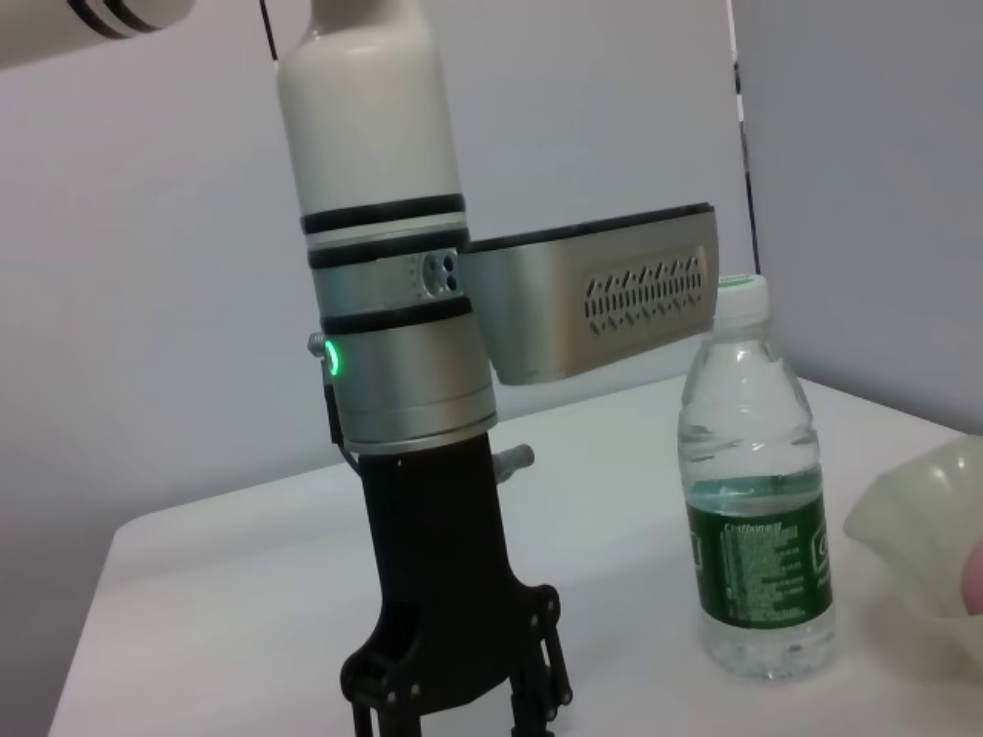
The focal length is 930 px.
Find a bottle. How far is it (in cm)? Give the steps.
Position in the image: (757, 487)
Endpoints: (728, 279), (776, 680)
Span in pixels = sqrt((776 - 728)^2 + (680 - 279)^2) = 404 px
Physical span: about 17.6 cm
Distance from the camera = focal length * physical span / span in pixels = 930 * 17.6 / 404 = 40.5 cm
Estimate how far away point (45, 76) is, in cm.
72.2
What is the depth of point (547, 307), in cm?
28.5
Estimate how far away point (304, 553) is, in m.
0.644
